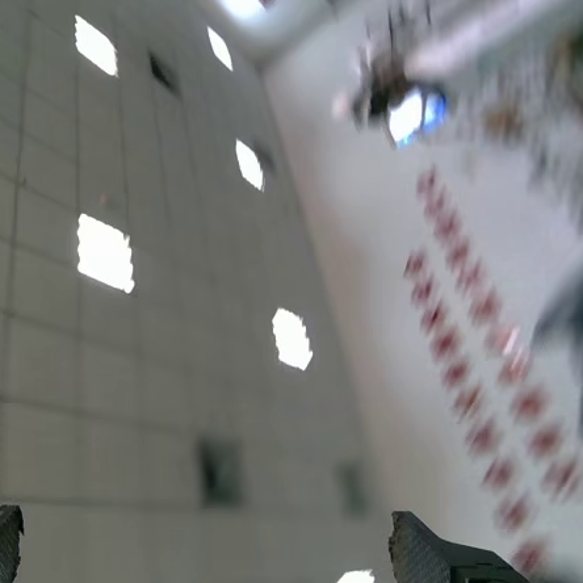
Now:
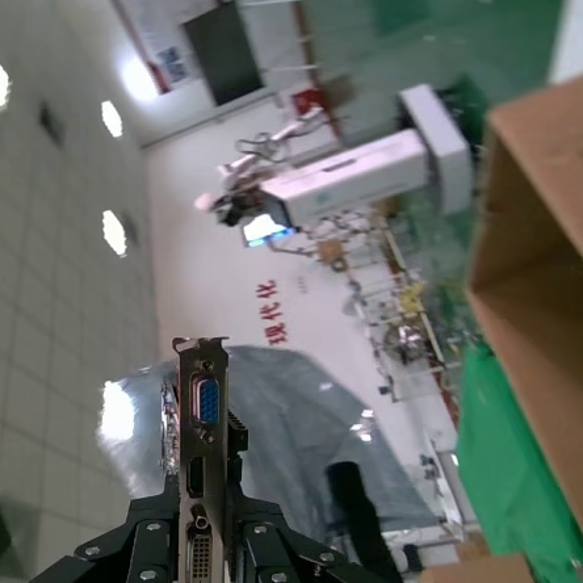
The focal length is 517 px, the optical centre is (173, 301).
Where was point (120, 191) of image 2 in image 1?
[245, 121]
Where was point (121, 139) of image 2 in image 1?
[234, 68]
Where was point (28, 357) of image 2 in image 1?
[195, 306]
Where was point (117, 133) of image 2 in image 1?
[229, 62]
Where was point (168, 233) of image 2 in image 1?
[305, 151]
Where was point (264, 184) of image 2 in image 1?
[408, 64]
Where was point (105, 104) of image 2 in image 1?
[211, 36]
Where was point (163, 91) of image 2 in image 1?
[267, 1]
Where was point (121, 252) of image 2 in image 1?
[259, 184]
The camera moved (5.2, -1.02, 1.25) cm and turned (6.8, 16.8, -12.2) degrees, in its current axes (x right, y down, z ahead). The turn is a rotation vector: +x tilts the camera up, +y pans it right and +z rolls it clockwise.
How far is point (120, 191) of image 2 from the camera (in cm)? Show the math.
In image 1: (245, 121)
Lens distortion: small
With the camera's turn undone = (245, 121) rotated by (-6.8, -16.8, 12.2) degrees = (122, 191)
Shift in x = 122 - 120 = 2 px, too small to triangulate
Depth ~ 786.5 cm
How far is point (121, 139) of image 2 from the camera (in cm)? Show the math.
In image 1: (234, 68)
Lens distortion: small
With the camera's turn undone = (234, 68) rotated by (-6.8, -16.8, 12.2) degrees = (123, 140)
Shift in x = 123 - 121 = 2 px, too small to triangulate
Depth ~ 845.1 cm
